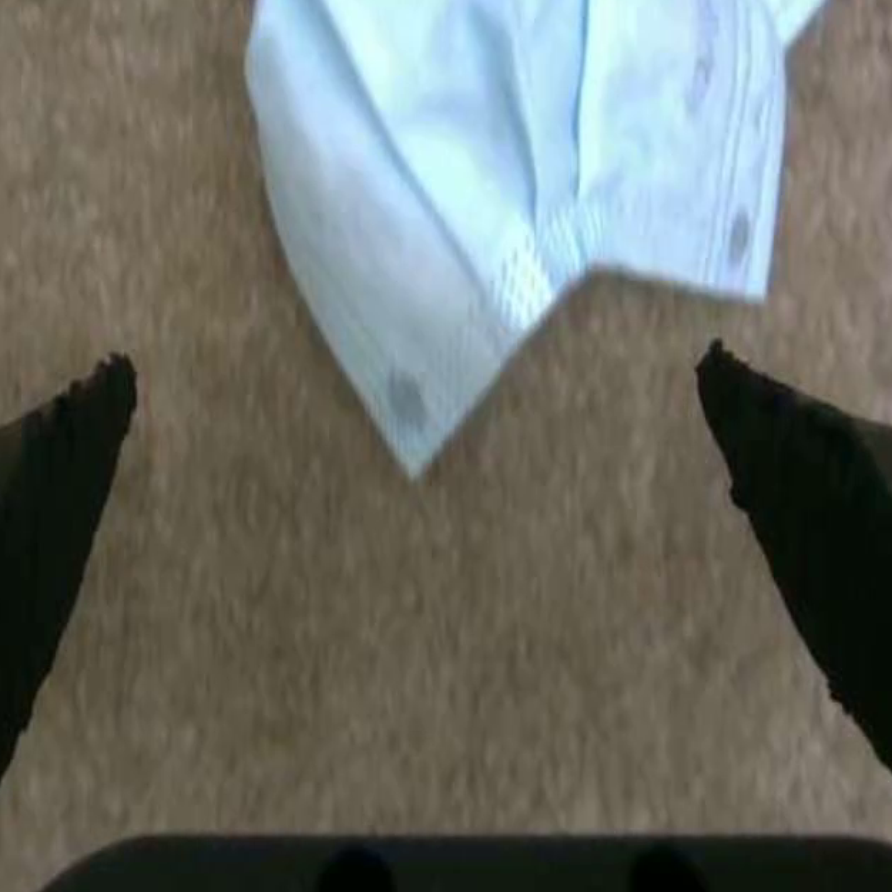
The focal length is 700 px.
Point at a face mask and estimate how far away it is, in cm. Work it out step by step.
Pixel: (533, 141)
Opposite edges: (264, 173), (781, 173)
Apparent size = 781 - 264 = 517 px
True size ~ 9.4 cm
Distance from the camera = focal length * true size / apparent size = 700 * 9.4 / 517 = 12.7 cm
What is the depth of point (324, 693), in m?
0.123
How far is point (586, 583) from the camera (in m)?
0.122
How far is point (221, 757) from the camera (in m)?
0.123
